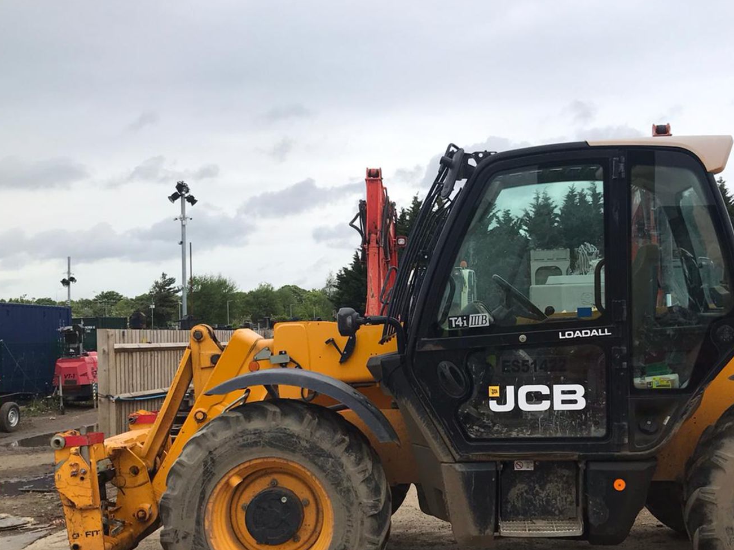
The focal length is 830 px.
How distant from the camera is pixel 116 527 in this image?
5.33 m

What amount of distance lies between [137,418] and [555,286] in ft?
12.0

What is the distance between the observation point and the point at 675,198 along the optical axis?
4.58m

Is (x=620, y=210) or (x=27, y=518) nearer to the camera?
(x=620, y=210)

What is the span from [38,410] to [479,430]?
1860 cm

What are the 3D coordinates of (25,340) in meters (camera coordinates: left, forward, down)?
(8.65, 21.83, 1.69)

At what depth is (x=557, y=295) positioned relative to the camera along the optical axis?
4.50 meters

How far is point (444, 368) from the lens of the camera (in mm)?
4593

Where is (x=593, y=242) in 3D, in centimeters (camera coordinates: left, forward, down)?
(-125, 449, -18)

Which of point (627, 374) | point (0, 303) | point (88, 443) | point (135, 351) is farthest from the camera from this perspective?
point (0, 303)

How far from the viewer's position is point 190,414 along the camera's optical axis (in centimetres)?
539

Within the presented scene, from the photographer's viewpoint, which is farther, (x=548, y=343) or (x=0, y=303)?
(x=0, y=303)

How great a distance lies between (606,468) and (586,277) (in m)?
1.07

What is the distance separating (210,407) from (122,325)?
105ft

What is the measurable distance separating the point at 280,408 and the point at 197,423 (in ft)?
2.68

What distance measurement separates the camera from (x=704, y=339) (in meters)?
4.46

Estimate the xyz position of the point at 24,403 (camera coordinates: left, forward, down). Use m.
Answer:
(8.37, 20.98, 3.18)

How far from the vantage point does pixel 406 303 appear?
4866 millimetres

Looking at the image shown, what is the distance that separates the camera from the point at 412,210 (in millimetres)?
21627

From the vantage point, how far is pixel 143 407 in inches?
455

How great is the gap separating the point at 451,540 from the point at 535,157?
134 inches

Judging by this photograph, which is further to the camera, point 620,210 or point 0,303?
point 0,303

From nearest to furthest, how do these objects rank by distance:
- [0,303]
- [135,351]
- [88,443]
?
1. [88,443]
2. [135,351]
3. [0,303]
